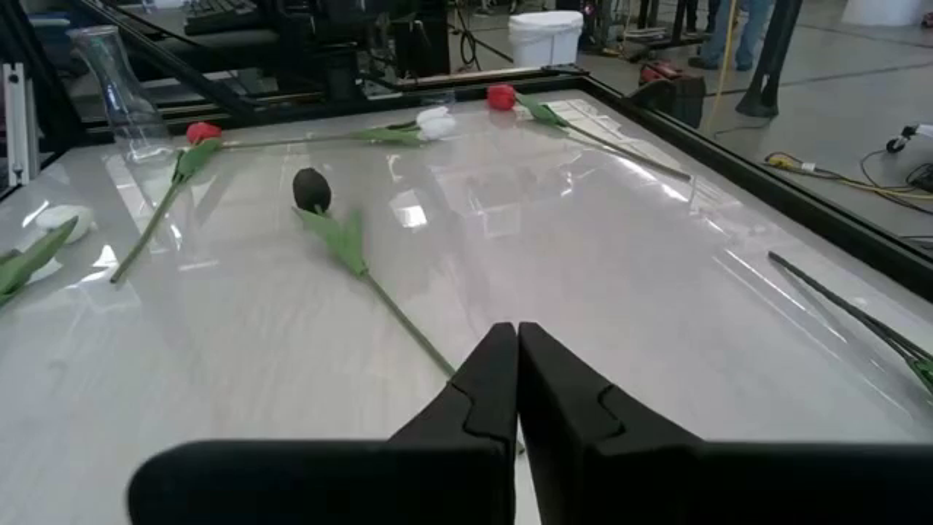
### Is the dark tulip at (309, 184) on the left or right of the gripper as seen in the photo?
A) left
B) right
A)

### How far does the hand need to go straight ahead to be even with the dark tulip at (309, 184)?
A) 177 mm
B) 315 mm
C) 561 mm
B)

